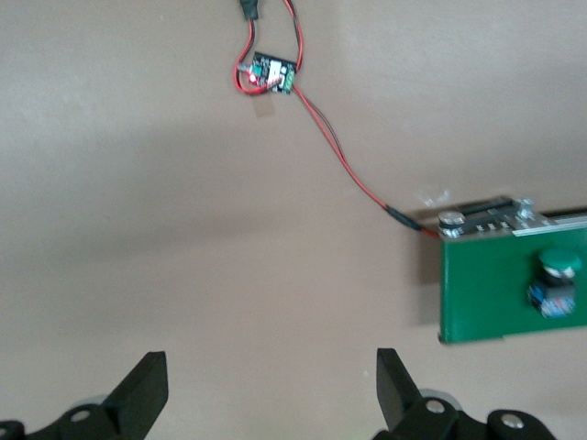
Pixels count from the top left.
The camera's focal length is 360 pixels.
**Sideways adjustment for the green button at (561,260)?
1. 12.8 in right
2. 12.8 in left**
1

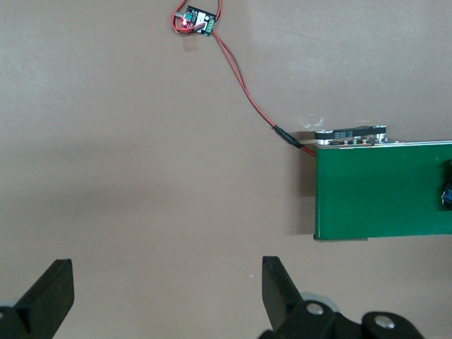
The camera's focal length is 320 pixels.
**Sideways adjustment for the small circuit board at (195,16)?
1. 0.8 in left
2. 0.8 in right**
2

